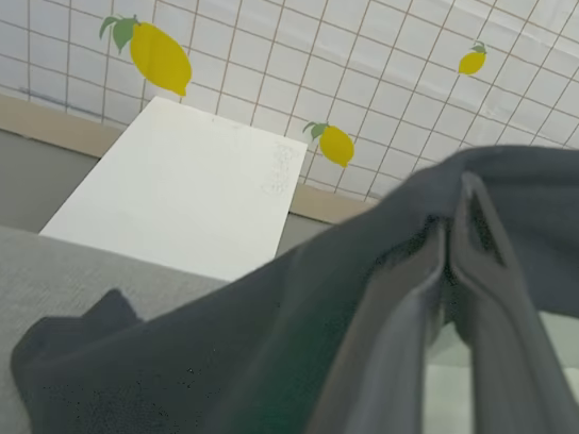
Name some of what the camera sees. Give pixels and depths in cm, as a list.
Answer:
- white board [179,182]: 67.1 cm

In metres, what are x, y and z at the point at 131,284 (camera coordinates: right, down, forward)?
(-0.079, 0.033, 0.301)

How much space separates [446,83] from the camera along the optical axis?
673 millimetres

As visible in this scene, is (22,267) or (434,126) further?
(434,126)

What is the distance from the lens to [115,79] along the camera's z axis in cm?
76.5

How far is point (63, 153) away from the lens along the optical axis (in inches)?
33.90

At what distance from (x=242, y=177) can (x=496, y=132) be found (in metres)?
0.362

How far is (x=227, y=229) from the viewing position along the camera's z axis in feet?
2.077

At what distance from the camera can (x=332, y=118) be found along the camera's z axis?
2.434 ft

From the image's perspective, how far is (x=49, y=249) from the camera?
0.308m

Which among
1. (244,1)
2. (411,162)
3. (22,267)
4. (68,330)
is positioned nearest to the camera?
(68,330)

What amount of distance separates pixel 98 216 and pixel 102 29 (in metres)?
0.267

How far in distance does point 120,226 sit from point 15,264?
31.9 cm

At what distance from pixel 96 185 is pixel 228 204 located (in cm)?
14.1

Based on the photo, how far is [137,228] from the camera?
1.998 ft

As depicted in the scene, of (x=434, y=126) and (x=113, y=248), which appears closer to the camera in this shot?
(x=113, y=248)

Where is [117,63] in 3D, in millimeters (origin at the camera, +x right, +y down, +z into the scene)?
(-226, -209, 746)

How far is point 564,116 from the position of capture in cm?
67.0
